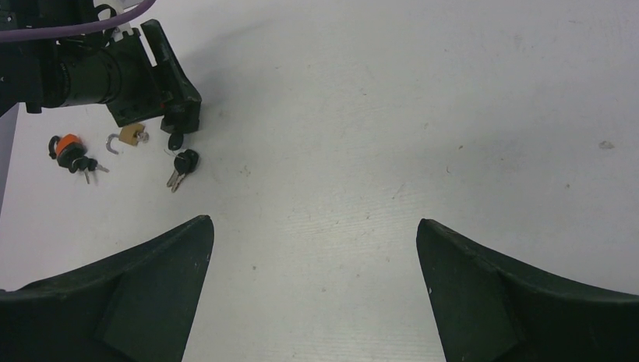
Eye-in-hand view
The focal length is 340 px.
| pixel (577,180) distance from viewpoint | 326 millimeters |
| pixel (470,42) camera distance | 393 millimeters |
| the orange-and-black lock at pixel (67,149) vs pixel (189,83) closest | pixel (189,83) |
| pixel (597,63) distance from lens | 343 millimeters |
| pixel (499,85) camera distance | 371 millimeters |
